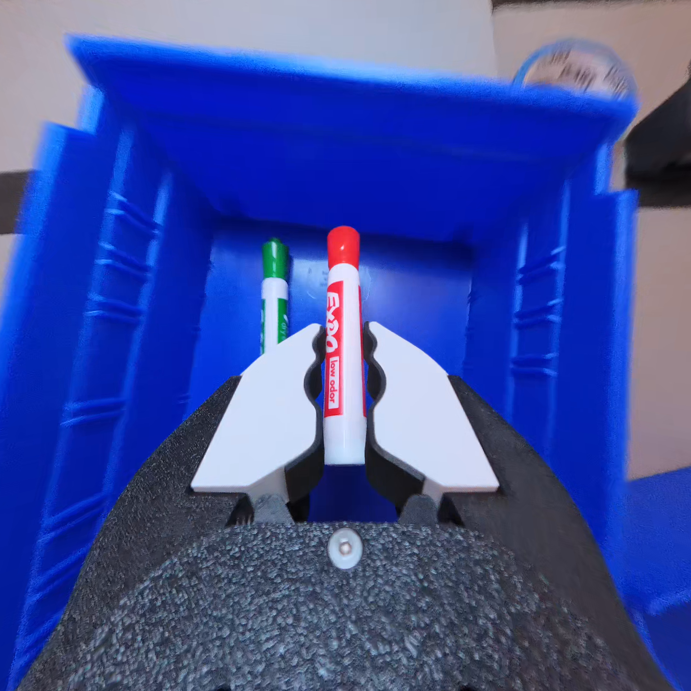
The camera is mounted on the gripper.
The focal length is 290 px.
Am I right that point (x=450, y=13) is closer to the camera than the blue bin near (x=336, y=149), or not? -> No
Am I right that the green marker near (x=275, y=295) is closer to the camera than the capped red marker near (x=343, y=336), or not? -> No
Am I right that point (x=379, y=158) is closer to the camera than point (x=440, y=54), or not? -> Yes
Am I right that point (x=148, y=462) is closer to the camera than point (x=68, y=15), or not? -> Yes
Am I right that point (x=654, y=612) is closer to the camera than point (x=684, y=651), or not? -> Yes
How far is it from the green marker near (x=275, y=295) over to the capped red marker near (x=343, y=336)? -> 7.7 centimeters
